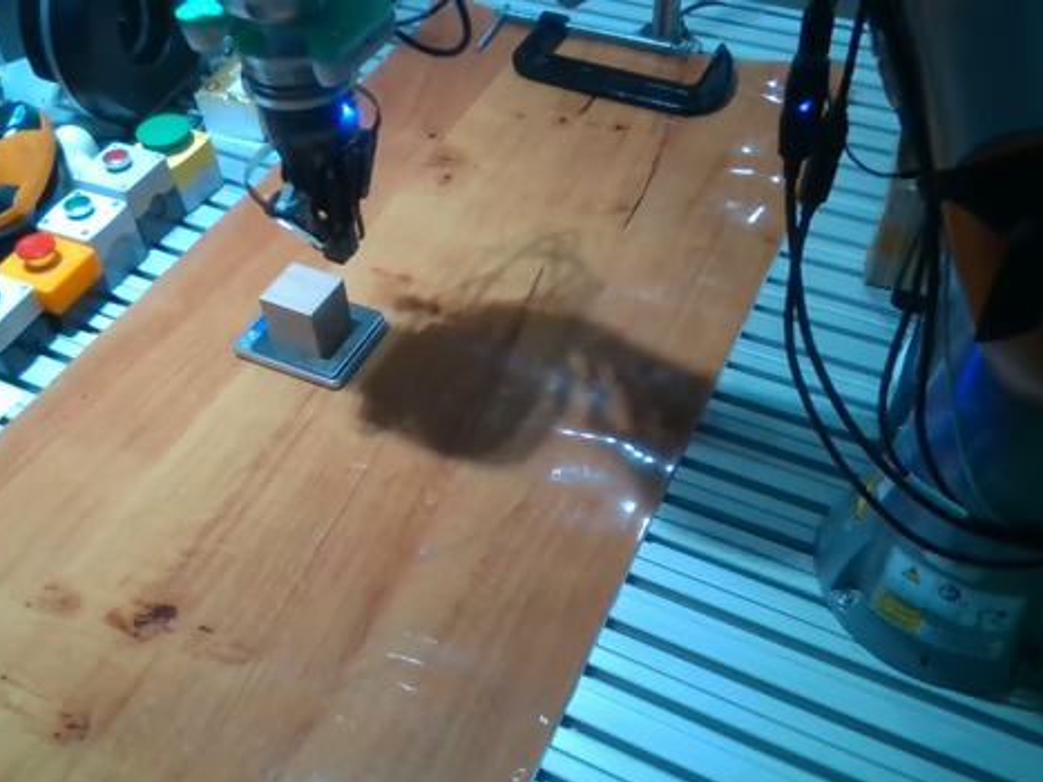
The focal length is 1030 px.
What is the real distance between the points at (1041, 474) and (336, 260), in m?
0.581
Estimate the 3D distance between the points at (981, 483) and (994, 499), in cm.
1.3
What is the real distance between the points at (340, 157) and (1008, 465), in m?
0.553
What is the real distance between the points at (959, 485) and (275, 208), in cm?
54.7
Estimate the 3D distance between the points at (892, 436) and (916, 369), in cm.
5.0
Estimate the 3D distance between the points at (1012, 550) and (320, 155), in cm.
57.3
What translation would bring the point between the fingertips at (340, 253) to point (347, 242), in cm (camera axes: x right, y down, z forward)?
0.7, -0.9, -0.6
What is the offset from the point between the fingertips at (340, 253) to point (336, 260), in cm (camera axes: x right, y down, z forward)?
-0.1, 0.8, -1.6
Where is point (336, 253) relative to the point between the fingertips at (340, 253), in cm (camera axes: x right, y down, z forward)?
-0.1, 0.3, -2.0
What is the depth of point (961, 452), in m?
0.673
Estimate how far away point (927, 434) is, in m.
0.691
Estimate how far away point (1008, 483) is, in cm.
65.8
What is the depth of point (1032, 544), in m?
0.662
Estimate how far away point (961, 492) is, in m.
0.670
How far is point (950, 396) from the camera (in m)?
0.686
